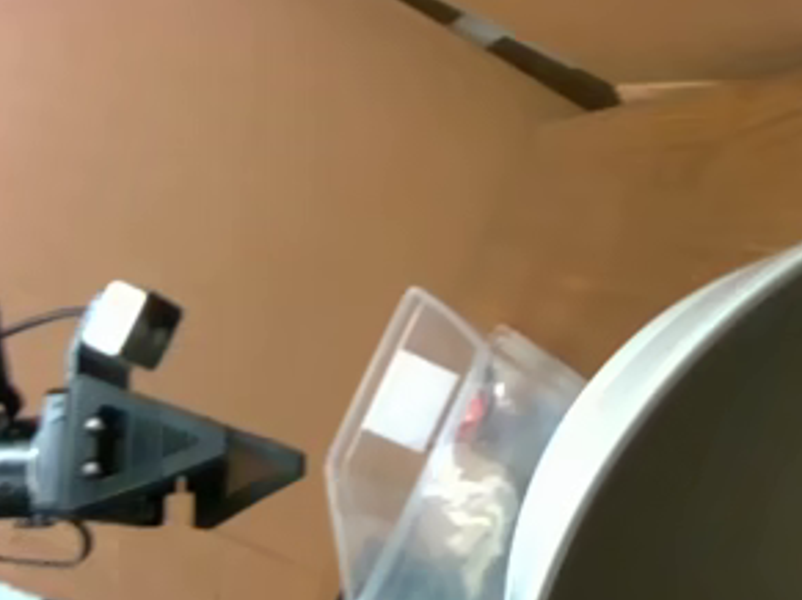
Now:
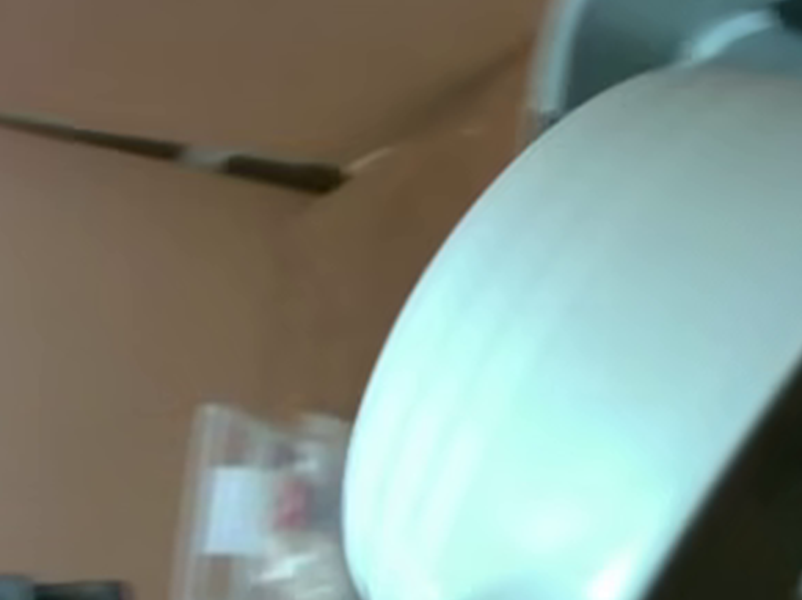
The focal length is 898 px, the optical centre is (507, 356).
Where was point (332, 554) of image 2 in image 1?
[502, 497]
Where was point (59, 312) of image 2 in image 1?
[296, 145]
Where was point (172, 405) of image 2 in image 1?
[370, 269]
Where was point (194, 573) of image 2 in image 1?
[357, 447]
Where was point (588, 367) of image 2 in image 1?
out of view
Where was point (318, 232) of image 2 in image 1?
[569, 146]
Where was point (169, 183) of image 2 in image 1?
[437, 49]
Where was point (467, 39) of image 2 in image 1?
out of view
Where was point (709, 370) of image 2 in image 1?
out of view
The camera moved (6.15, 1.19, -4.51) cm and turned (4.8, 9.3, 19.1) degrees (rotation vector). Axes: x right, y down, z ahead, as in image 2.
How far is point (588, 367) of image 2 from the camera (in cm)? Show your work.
Match in image 1: out of view, so can't triangulate
Depth ≈ 9.1 cm
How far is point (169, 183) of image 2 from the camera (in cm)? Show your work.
Match in image 1: (437, 49)
Lens distortion: small
With the camera's turn undone = (437, 49) rotated by (-4.8, -9.3, -19.1) degrees = (207, 185)
Disparity in x = 207 - 169 = 38 px
Pixels from centre = 207 - 507 = -300 px
Depth = (focal length · move right - pixels from centre · move ahead) / disparity = (898 · 6.15 - (-300) · (-4.51)) / 38 = (5522.7 - 1353) / 38 = 4169.7 / 38 = 109.7 cm
